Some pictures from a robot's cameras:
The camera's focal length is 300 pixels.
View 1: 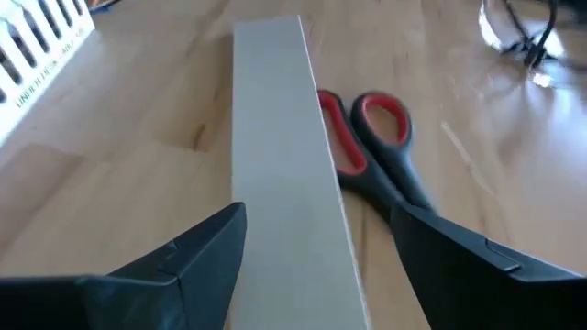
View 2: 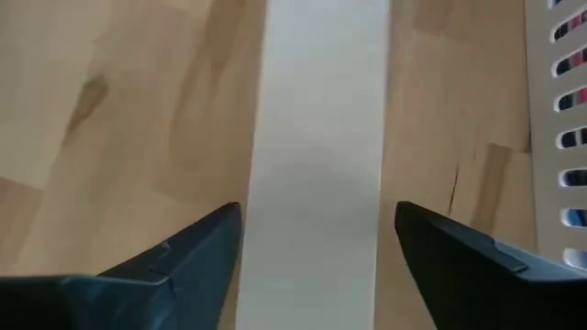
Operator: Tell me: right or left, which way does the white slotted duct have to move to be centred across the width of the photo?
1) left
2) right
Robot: 1) left
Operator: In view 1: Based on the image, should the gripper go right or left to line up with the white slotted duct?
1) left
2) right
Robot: 1) left
